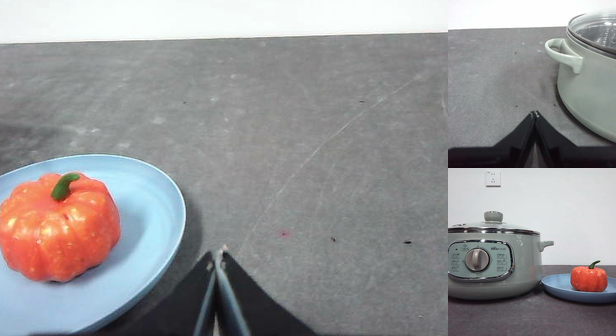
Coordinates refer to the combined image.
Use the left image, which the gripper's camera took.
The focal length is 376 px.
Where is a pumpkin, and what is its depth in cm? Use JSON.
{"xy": [57, 227], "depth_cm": 23.7}
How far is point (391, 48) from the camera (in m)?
0.62
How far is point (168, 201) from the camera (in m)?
0.32
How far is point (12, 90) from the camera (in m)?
0.57
